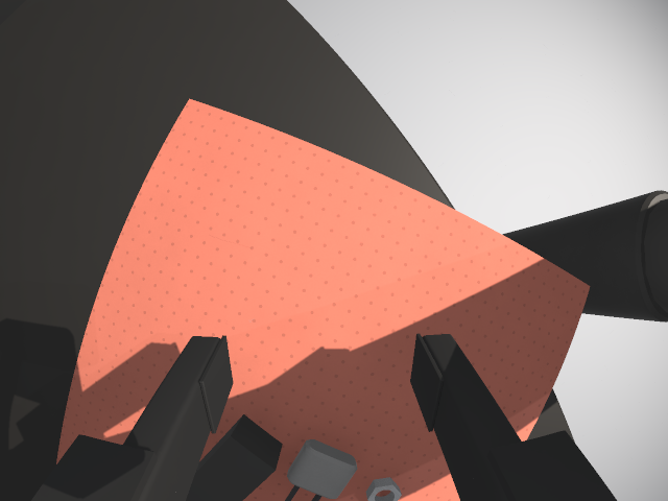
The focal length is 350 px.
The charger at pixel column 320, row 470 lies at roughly 0.144 meters from the camera.
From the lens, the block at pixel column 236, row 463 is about 0.132 meters away.
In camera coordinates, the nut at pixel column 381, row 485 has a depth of 0.152 meters.
